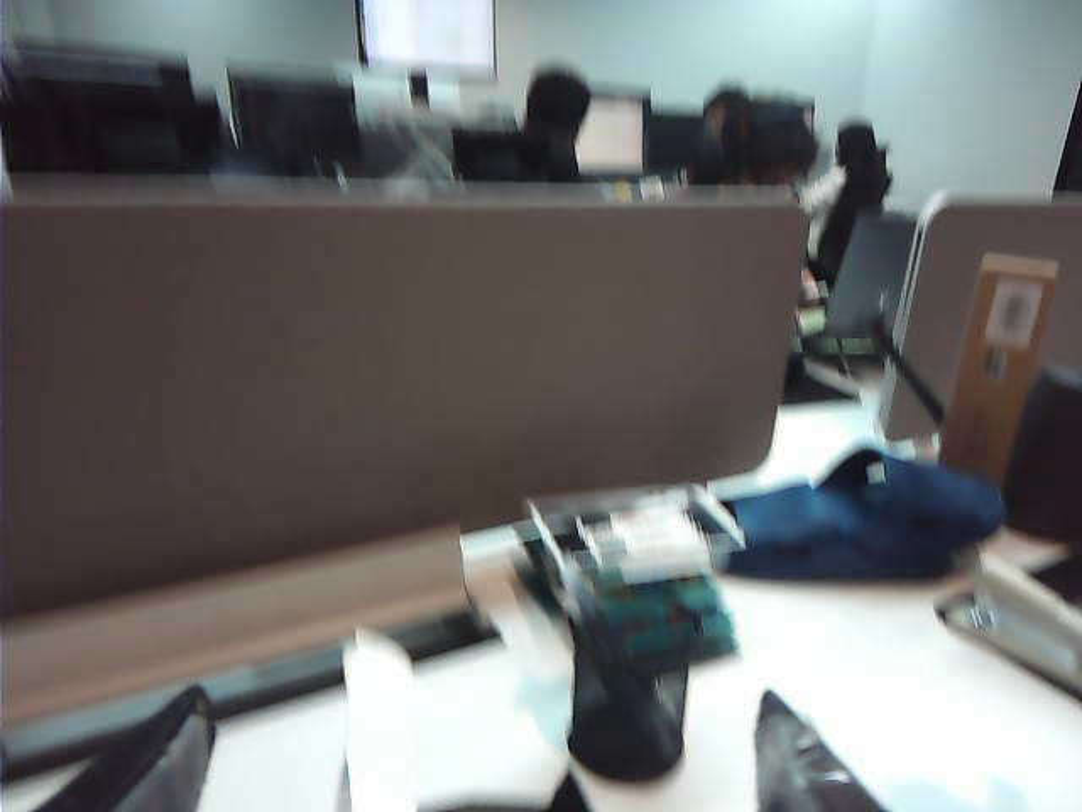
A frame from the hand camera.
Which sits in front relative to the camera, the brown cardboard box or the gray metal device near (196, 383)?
The gray metal device
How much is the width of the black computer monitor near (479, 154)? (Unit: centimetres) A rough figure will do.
13 cm
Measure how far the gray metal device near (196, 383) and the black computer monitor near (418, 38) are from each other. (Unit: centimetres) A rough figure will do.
379 cm
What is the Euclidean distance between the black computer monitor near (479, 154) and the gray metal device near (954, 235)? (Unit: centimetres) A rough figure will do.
154 cm
